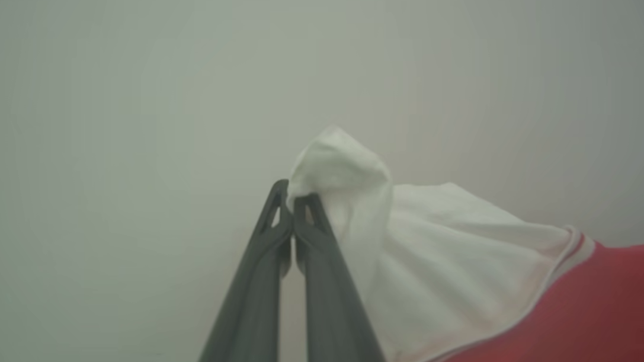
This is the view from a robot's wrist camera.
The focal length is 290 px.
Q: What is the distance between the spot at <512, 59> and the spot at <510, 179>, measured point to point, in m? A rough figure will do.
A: 0.12 m
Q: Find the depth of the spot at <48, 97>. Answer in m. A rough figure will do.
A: Somewhere near 0.26 m.
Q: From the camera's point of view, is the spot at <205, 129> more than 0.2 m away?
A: Yes.
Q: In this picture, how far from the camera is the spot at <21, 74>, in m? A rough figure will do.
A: I'd say 0.25 m.
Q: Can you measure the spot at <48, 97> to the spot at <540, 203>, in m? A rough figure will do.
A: Just about 0.51 m.
